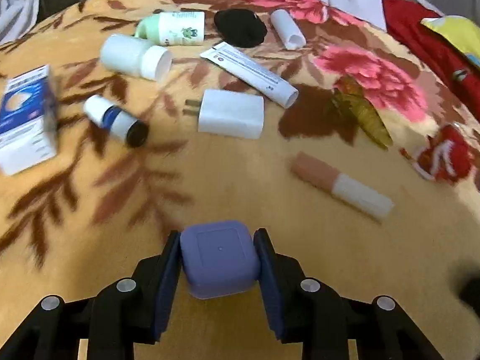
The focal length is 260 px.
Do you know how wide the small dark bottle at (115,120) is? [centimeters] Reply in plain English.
A grasp on the small dark bottle at (115,120) requires a jaw opening of about 2.1 centimeters.
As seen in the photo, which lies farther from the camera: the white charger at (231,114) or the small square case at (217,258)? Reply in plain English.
Seen from the camera, of the white charger at (231,114) and the small square case at (217,258) the further one is the white charger.
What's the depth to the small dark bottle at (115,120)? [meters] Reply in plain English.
Relative to the camera, the small dark bottle at (115,120) sits at a depth of 0.183 meters.
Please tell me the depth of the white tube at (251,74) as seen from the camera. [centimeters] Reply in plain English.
The white tube at (251,74) appears at a camera distance of 24.2 centimeters.
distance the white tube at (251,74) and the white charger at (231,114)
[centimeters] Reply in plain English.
The vector from the white tube at (251,74) to the white charger at (231,114) has a length of 7.0 centimeters.
